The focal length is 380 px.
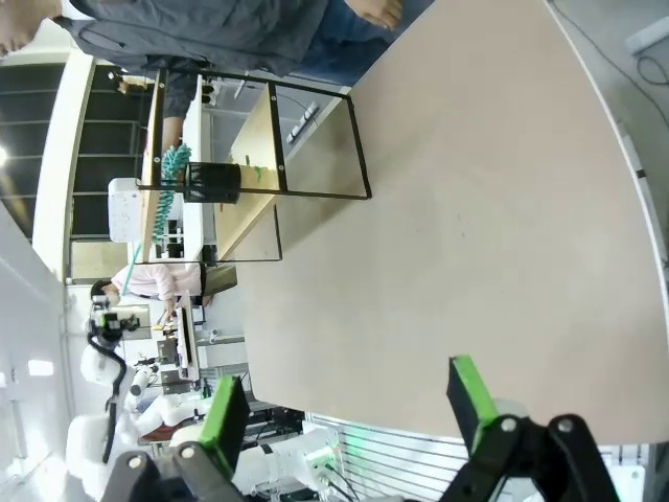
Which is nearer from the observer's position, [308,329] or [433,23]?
[433,23]

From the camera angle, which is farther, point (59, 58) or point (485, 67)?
point (59, 58)

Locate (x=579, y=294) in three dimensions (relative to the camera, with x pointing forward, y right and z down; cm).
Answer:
(31.4, 24.1, 3.5)

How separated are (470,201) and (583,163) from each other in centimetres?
15.4

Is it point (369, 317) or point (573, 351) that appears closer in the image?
point (573, 351)

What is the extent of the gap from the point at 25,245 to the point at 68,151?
2.924 meters

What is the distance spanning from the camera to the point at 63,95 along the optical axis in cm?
531.9

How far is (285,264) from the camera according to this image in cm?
91.9

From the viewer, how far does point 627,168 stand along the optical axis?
26.2 cm

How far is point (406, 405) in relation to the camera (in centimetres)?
54.5

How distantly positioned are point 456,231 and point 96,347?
3.492 feet

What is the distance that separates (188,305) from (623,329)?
2384 millimetres

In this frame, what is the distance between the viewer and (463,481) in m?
0.075

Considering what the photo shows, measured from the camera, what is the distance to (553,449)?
8.1 centimetres

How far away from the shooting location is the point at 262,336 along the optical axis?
108.2cm

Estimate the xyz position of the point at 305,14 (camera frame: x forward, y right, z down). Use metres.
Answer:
(0.650, -0.060, -0.500)

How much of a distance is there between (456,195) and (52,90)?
800.8cm

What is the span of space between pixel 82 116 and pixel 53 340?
413.7cm

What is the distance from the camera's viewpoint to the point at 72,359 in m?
4.900

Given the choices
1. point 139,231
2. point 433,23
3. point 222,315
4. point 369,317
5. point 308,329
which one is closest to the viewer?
point 433,23

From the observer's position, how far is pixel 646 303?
252mm

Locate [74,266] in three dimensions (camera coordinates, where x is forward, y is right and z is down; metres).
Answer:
(5.293, -4.416, 0.116)

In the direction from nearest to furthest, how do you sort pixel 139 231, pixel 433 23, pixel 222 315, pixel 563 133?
pixel 563 133 < pixel 433 23 < pixel 139 231 < pixel 222 315
